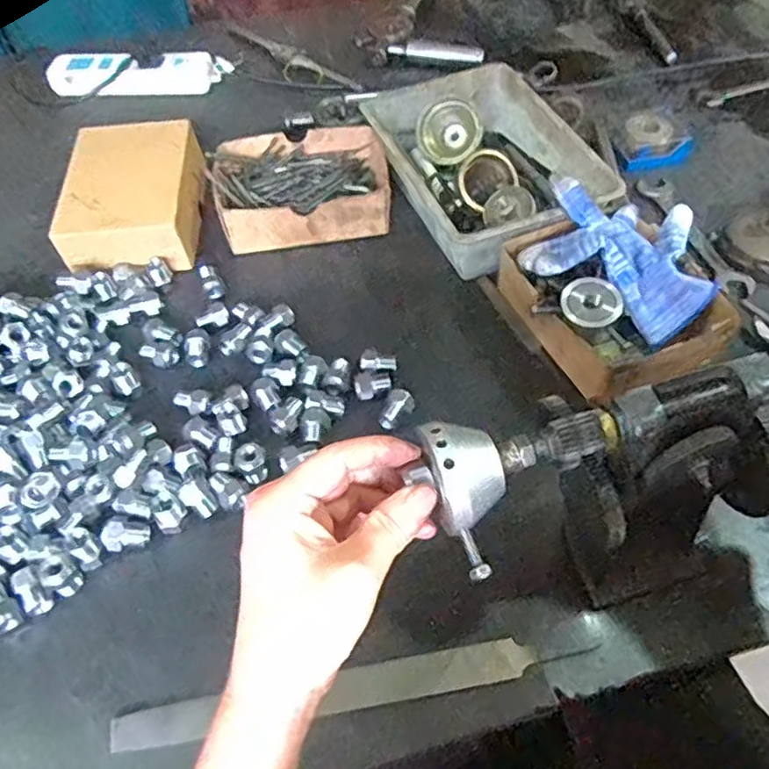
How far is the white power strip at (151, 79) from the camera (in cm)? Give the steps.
Opposite edges: (45, 74), (232, 72)
Actual span ≈ 23.8 cm
Span in pixels = √((232 − 45)² + (74 − 72)²) = 187 px
Focal length ≈ 660 px
Distance from the camera = focal length × actual span / span in pixels = 660 × 23.8 / 187 = 84.0 cm
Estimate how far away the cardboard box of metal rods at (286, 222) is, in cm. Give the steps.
Opposite edges: (213, 201), (389, 175)
Actual span ≈ 18.3 cm
Span in pixels = √((389 − 213)² + (201 − 175)²) = 178 px
Distance from the camera = focal length × actual span / span in pixels = 660 × 18.3 / 178 = 67.9 cm
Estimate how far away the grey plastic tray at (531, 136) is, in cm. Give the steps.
Opposite edges: (381, 91), (490, 274)
Actual span ≈ 21.6 cm
Span in pixels = √((490 − 381)² + (274 − 91)²) = 213 px
Distance from the camera = focal length × actual span / span in pixels = 660 × 21.6 / 213 = 66.9 cm
